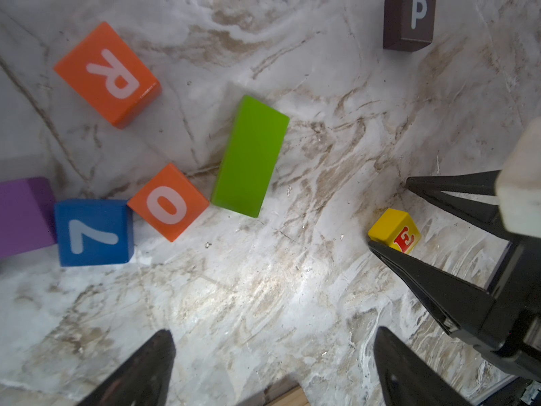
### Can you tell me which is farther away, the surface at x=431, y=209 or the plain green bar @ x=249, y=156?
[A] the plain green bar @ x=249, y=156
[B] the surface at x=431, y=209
[B] the surface at x=431, y=209

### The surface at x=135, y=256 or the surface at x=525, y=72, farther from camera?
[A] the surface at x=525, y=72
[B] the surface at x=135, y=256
[A] the surface at x=525, y=72

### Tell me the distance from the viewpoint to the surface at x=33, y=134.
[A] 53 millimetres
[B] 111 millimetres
[B] 111 millimetres

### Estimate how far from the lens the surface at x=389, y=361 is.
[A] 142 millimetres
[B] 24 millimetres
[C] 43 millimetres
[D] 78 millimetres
[D] 78 millimetres

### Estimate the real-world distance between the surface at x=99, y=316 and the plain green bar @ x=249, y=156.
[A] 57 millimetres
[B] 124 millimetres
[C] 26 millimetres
[B] 124 millimetres

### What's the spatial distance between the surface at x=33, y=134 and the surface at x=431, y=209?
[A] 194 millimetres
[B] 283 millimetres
[B] 283 millimetres

